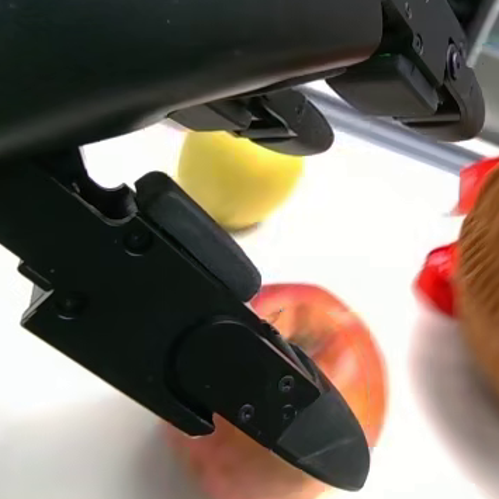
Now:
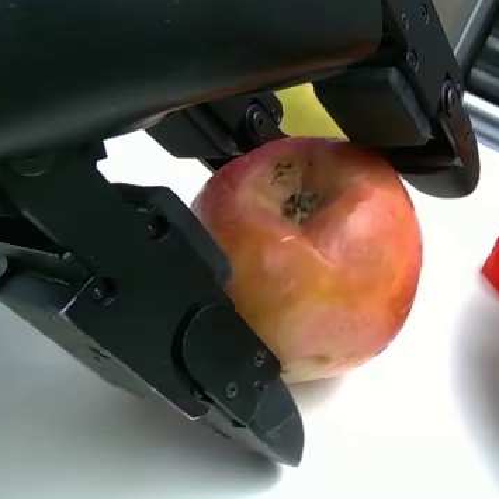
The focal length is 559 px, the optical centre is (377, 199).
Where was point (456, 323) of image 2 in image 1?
[402, 342]
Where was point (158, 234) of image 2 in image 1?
on the gripper
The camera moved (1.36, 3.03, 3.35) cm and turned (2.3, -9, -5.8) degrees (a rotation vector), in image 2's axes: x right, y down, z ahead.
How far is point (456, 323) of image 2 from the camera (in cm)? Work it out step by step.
Same point in image 1: (402, 342)
Lens distortion: small
Corrected for the turn = (402, 342) rotated by (-2.3, 9, 5.8) degrees = (476, 375)
Disparity in y = 375 − 323 = 52 px
Pixels from centre = 375 − 199 = 176 px
Depth = (focal length × move down − pixels from centre × move ahead) ÷ disparity = (559 × 3.03 − 176 × 3.35) ÷ 52 = (1693.77 − 589.6) ÷ 52 = 1104.17 ÷ 52 = 21.2 cm
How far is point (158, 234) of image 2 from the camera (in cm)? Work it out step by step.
Same point in image 1: it moves with the camera, so can't triangulate
Depth ≈ 9.1 cm
